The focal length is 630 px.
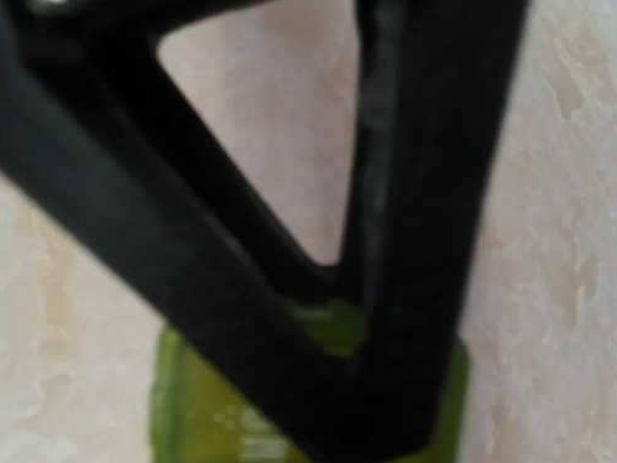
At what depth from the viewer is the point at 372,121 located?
68mm

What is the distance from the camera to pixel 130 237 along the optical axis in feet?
0.200

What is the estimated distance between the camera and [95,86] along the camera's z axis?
62 mm

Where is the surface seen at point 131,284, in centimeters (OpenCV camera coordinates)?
(-1.8, 0.5, 6.3)

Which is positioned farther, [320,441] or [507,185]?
[507,185]

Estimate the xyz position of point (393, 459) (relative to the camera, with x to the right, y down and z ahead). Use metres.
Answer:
(0.011, 0.028, 0.075)

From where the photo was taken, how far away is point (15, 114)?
0.173 feet

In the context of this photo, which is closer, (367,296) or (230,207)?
(367,296)

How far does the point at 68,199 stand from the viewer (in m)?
0.058

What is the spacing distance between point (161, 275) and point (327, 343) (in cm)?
2.5

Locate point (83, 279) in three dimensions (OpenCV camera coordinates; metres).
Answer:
(-0.079, 0.017, 0.213)

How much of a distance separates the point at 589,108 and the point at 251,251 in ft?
1.084

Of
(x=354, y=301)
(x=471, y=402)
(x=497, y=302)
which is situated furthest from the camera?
(x=497, y=302)

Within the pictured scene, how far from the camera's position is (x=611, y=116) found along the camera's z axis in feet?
1.211

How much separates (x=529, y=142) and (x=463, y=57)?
0.294 metres

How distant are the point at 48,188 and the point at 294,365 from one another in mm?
32

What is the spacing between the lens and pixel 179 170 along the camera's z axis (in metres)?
0.090

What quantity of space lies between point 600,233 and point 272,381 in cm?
31.7

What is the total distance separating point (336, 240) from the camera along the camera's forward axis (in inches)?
10.27

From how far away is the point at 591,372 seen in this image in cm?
30.9

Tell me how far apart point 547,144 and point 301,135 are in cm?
15.1

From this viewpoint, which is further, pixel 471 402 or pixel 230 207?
pixel 471 402

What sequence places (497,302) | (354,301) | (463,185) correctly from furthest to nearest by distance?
(497,302)
(354,301)
(463,185)
